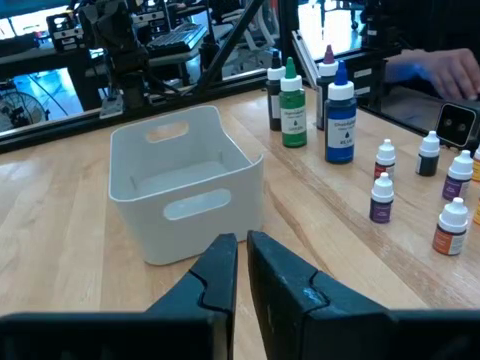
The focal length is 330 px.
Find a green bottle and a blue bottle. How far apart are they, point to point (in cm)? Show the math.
Green bottle: at (291, 95), depth ≈ 43.0 cm
Blue bottle: at (340, 115), depth ≈ 37.6 cm
Difference across the image ≈ 5.8 cm
Depth difference = 43.0 − 37.6 = 5.4 cm
Distance = √(difference across the image² + depth difference²) = √(5.8² + 5.4²) = 7.9 cm
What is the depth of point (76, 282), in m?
0.313
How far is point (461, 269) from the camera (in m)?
0.247
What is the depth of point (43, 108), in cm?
321.4
